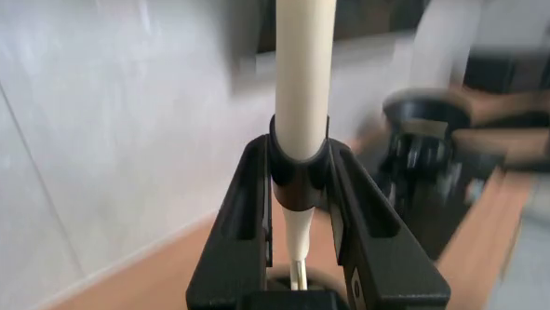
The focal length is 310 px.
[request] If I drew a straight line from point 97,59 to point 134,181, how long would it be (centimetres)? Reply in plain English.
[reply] The vector from point 97,59 to point 134,181 has a length of 25.5 cm.
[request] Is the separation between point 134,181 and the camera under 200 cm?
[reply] yes
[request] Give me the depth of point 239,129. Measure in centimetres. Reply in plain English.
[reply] From the lens, point 239,129 is about 83.2 cm away.
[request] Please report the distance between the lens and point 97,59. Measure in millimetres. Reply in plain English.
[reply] From the viewpoint of this photo, point 97,59 is 537 mm away.
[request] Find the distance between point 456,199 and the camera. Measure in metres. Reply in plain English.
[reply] From where the picture was taken, point 456,199 is about 0.705 m away.
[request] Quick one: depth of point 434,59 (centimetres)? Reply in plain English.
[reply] Along the camera's viewing axis, point 434,59 is 131.7 cm out.
